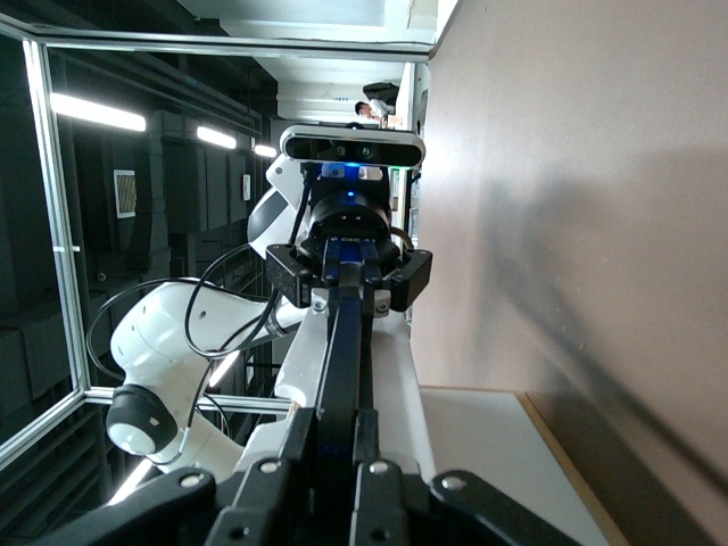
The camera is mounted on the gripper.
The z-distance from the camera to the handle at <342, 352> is nineteen centimetres.
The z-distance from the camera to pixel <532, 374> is thirty-nine centimetres.
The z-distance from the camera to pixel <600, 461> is twenty-seven centimetres.
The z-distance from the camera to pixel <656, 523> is twenty-two centimetres.
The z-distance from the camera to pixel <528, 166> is forty-three centimetres.
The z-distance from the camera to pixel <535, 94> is forty-two centimetres.
